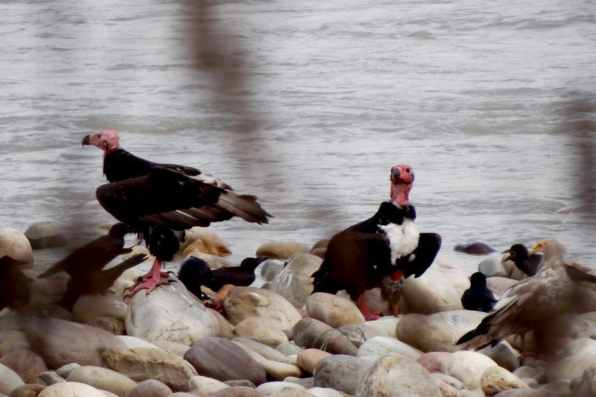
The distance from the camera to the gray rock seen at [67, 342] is 15ft.
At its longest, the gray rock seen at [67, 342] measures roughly 1ft.
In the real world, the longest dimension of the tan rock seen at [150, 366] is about 1ft.
